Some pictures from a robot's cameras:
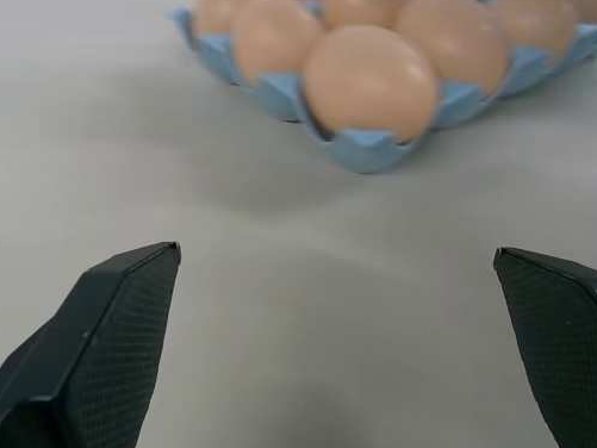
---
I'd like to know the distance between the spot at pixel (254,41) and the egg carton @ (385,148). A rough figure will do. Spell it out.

Two inches

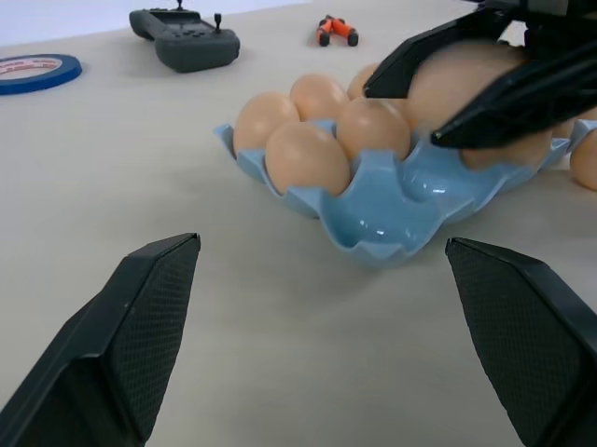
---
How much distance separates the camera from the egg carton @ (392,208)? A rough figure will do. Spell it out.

Six inches

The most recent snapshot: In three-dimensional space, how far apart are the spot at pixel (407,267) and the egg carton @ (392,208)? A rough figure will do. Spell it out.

One inch

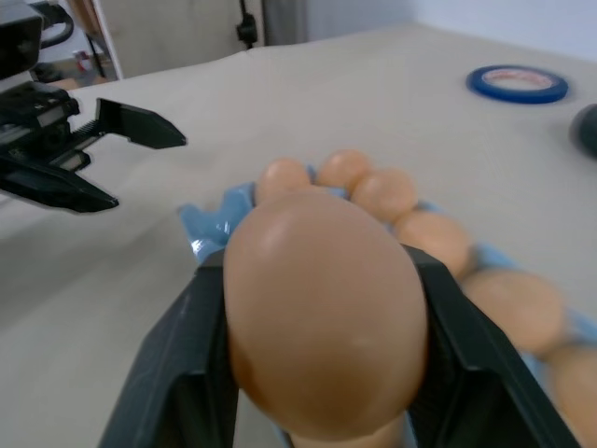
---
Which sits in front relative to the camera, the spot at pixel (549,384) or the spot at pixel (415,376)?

The spot at pixel (415,376)

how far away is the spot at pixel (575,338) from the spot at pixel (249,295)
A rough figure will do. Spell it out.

Six inches

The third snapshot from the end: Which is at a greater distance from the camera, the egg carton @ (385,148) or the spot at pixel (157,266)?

The egg carton @ (385,148)

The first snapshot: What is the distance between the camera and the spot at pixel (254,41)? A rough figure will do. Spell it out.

Six inches

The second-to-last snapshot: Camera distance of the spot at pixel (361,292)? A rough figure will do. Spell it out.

Six inches

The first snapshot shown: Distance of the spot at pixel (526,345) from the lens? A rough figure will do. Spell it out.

Four inches

